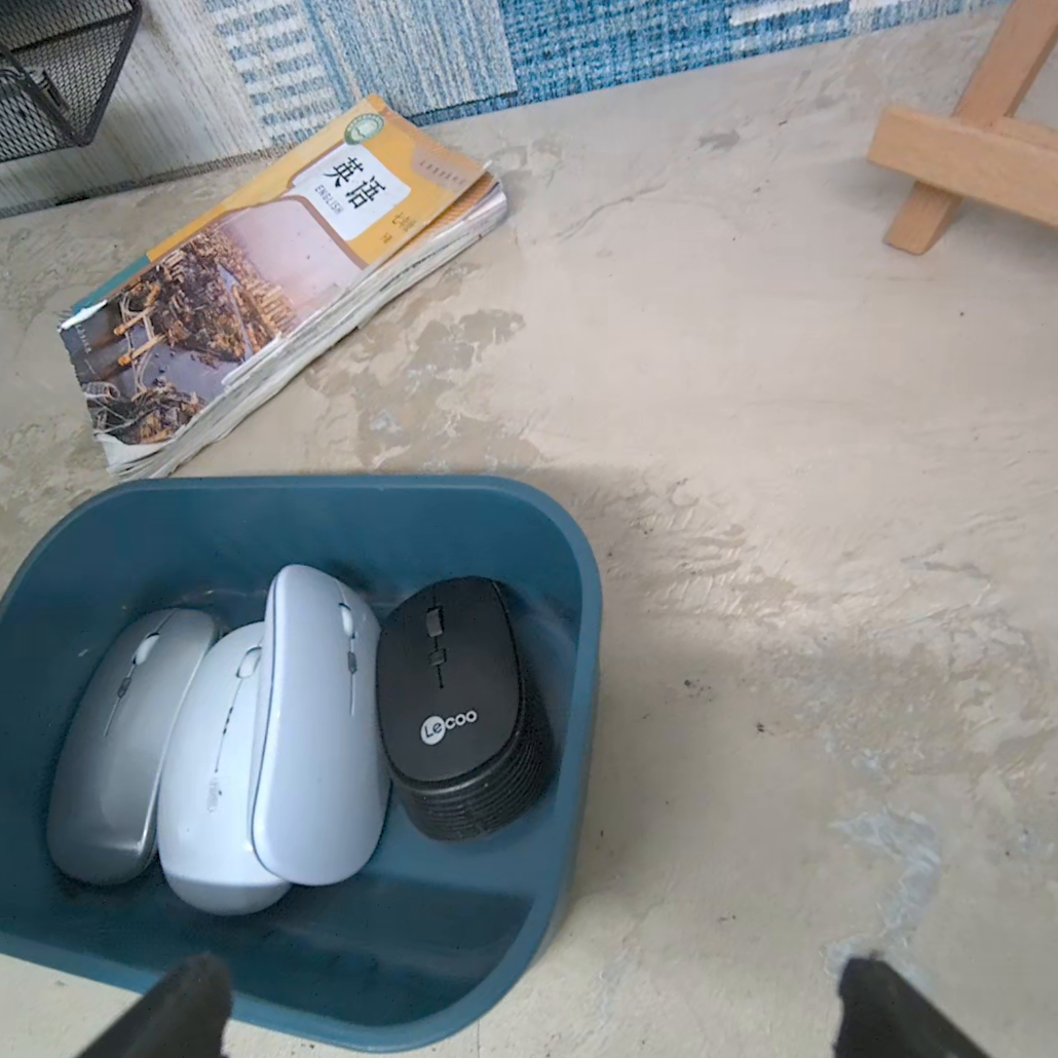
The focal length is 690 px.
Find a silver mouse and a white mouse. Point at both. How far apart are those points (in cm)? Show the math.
Silver mouse: at (121, 729), depth ≈ 28.8 cm
White mouse: at (217, 875), depth ≈ 24.9 cm
Offset across the image ≈ 7.1 cm
Depth offset = 28.8 - 24.9 = 3.9 cm
Straight-line distance = √(offset across the image² + depth offset²) = √(7.1² + 3.9²) = 8.1 cm
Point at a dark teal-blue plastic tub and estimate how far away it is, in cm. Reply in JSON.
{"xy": [388, 956], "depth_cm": 24.5}
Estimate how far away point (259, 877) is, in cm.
25.0
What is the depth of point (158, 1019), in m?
0.081
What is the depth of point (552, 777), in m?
0.258
